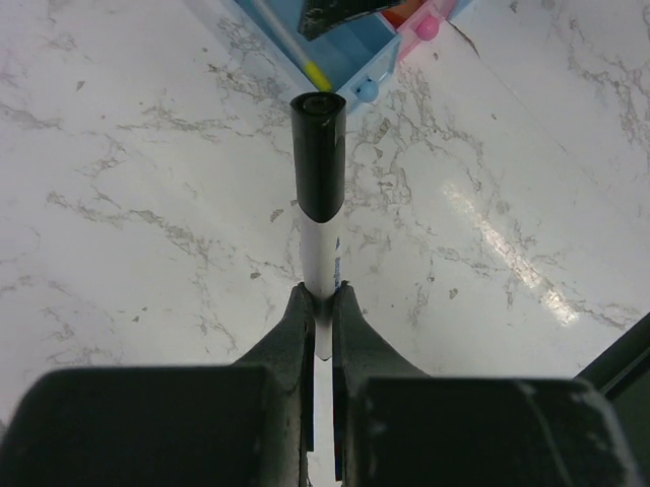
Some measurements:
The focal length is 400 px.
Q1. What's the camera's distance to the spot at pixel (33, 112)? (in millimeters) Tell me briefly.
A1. The distance between the lens and the spot at pixel (33, 112) is 384 mm.

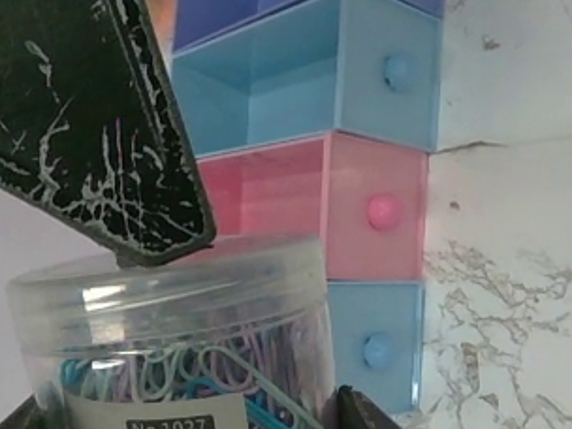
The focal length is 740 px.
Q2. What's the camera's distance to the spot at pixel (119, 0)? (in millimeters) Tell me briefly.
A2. The distance between the lens and the spot at pixel (119, 0) is 101 mm.

